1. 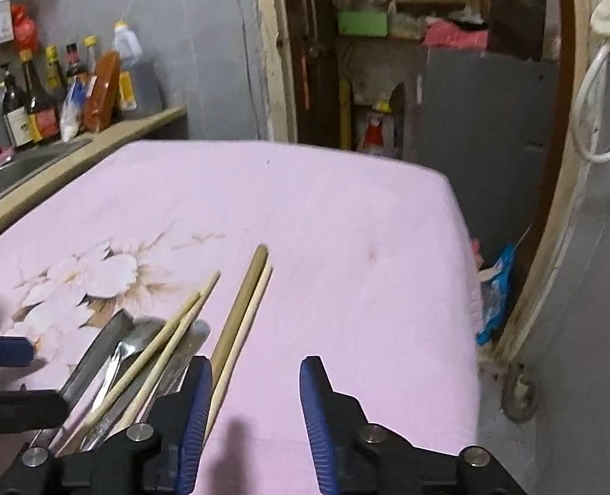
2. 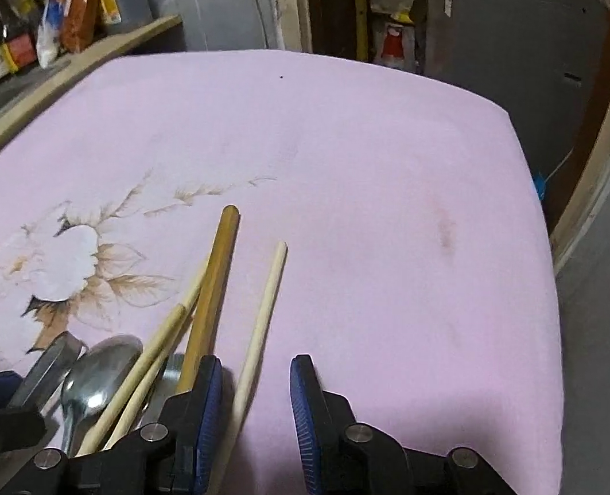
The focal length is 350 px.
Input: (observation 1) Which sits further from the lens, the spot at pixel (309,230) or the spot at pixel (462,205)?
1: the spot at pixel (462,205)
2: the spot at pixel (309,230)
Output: 1
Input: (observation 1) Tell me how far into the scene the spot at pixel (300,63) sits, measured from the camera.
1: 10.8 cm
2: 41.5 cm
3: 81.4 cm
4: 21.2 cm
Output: 3
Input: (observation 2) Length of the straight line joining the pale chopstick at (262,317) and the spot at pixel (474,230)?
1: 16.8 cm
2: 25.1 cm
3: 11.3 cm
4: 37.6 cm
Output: 3
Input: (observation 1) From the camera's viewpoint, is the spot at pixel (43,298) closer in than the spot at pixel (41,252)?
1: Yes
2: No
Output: 1
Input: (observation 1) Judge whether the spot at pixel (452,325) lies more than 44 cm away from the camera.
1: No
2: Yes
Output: 1
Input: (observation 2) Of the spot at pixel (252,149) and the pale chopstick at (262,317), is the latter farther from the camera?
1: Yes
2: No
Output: 2
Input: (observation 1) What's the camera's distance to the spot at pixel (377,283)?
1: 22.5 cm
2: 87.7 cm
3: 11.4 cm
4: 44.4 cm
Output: 1
